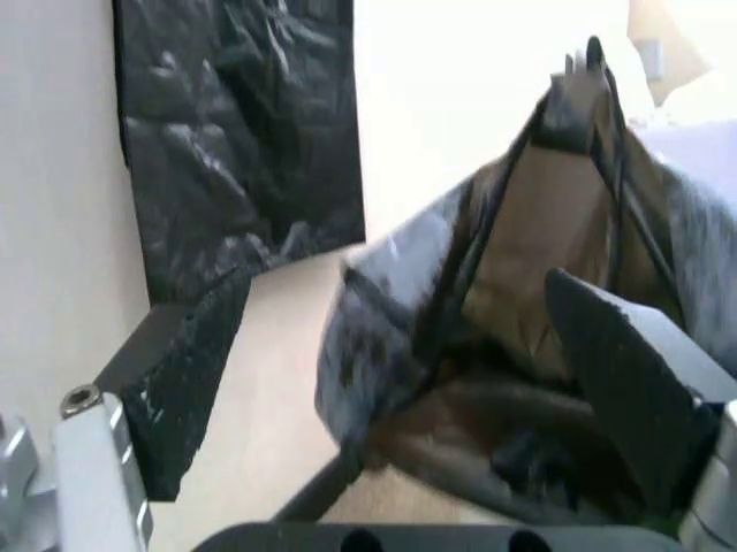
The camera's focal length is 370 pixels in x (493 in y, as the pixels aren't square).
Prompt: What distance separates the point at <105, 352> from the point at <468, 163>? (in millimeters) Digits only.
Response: 910

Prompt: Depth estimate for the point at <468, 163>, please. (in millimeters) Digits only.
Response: 1039

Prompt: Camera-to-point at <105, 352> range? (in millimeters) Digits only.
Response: 382

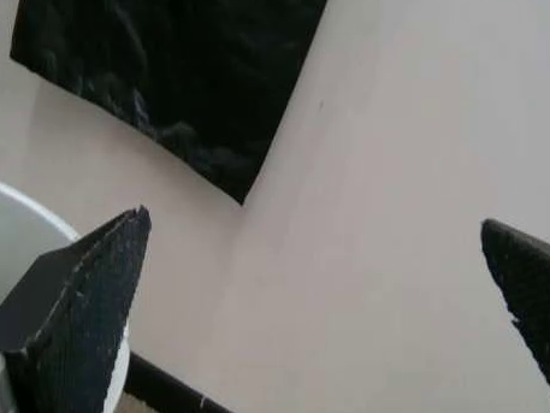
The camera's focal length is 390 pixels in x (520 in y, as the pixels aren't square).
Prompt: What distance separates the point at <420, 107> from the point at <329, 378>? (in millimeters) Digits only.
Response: 390

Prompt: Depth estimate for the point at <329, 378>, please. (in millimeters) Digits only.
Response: 720

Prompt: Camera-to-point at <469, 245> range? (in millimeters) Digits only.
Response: 634

